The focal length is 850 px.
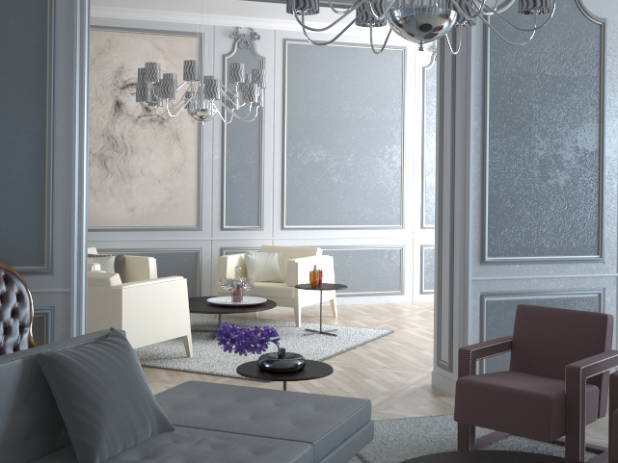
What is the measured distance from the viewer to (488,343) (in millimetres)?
3906

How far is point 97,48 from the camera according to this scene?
762 centimetres

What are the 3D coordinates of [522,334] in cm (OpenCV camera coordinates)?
(99, 48, 398)

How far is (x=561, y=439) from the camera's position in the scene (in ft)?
12.9

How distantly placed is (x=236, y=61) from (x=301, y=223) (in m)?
1.67

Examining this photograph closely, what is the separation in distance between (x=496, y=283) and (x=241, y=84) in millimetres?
2933

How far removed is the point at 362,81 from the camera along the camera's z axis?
330 inches

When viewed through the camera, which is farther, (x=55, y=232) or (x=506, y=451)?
(x=55, y=232)

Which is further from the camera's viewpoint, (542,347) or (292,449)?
(542,347)

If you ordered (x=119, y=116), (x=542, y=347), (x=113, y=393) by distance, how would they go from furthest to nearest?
(x=119, y=116)
(x=542, y=347)
(x=113, y=393)

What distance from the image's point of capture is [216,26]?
26.0 ft

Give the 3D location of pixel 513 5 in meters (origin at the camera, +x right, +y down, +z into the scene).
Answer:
(1.16, -1.29, 4.77)

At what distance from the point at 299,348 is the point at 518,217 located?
2.00 m

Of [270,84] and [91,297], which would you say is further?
[270,84]

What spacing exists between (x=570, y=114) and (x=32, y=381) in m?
3.52

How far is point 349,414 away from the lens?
10.0ft

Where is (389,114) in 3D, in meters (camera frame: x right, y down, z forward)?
(0.80, -1.18, 8.49)

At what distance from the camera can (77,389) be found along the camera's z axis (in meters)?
2.52

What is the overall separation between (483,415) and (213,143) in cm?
496

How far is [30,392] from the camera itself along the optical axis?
2544 millimetres

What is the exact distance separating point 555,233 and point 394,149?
3.73 m

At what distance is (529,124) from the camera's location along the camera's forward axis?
4843mm

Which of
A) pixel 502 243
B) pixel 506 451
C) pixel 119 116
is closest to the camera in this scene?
pixel 506 451
